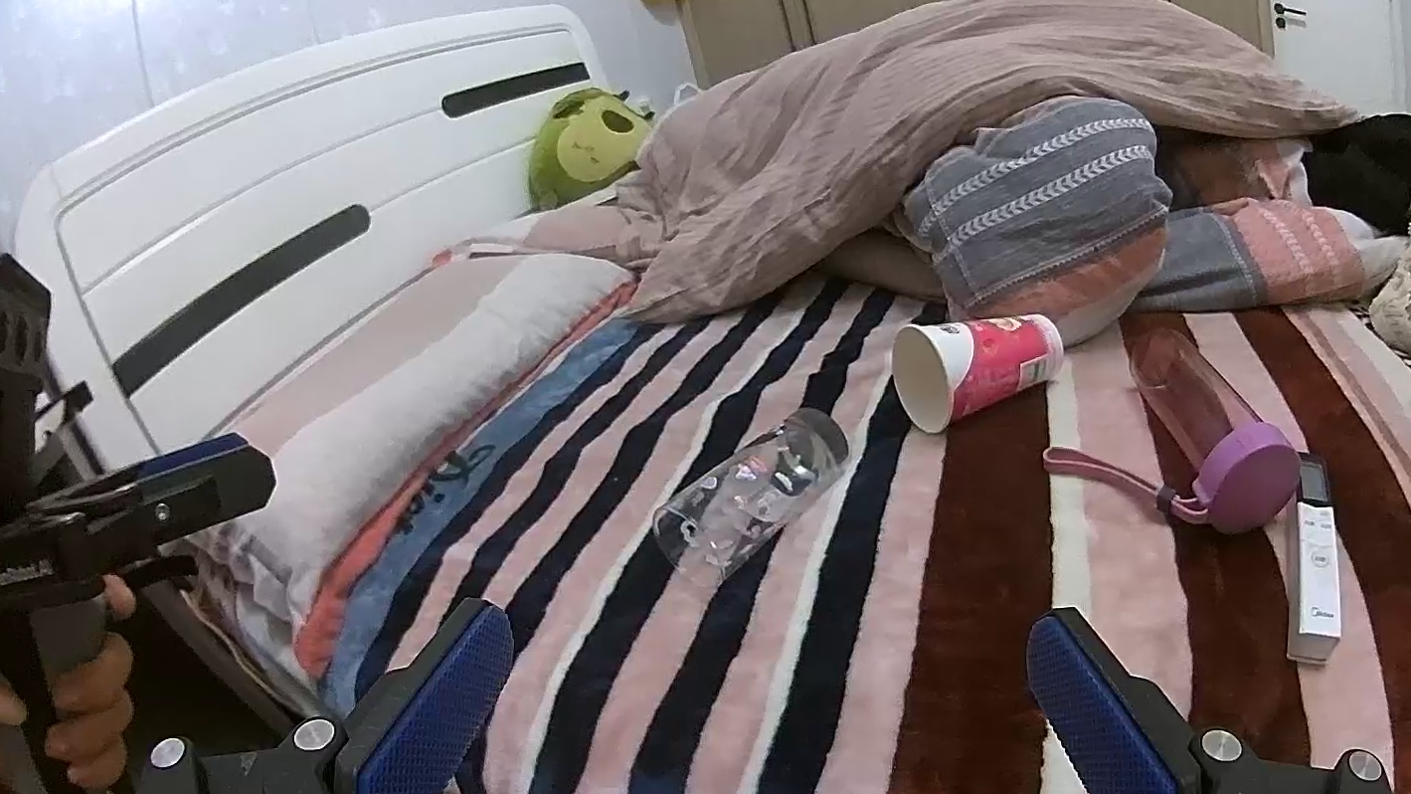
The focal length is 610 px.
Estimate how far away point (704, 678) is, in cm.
32.7
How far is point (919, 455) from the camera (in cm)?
43.2
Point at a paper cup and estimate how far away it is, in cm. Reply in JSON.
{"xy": [951, 371], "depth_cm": 40.8}
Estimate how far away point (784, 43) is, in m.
1.914
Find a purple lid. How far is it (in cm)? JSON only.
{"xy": [1249, 479], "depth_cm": 27.3}
